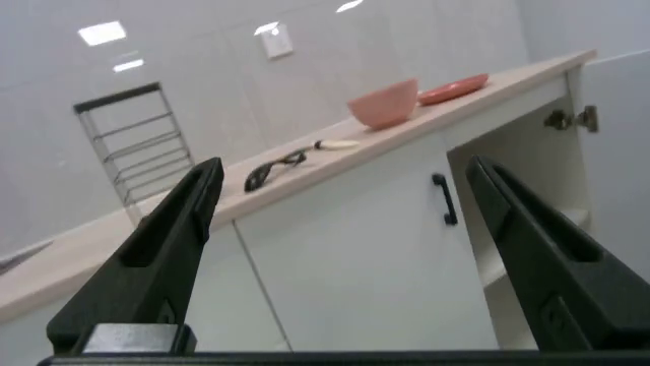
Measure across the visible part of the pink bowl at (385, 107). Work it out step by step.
Physical size ≈ 12.7 cm
Opposite edges: (357, 118), (417, 96)
Size in the image = sqrt((417 - 357)^2 + (118 - 96)^2) = 64 px
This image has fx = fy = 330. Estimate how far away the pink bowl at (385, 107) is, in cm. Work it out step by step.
Distance from the camera = focal length * physical size / size in the image = 330 * 12.7 / 64 = 65.5 cm
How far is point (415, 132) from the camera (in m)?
0.575
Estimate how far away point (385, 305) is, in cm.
60.3
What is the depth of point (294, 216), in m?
0.527
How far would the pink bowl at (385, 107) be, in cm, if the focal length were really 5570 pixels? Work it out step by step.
Distance from the camera = focal length * physical size / size in the image = 5570 * 12.7 / 64 = 1105.3 cm
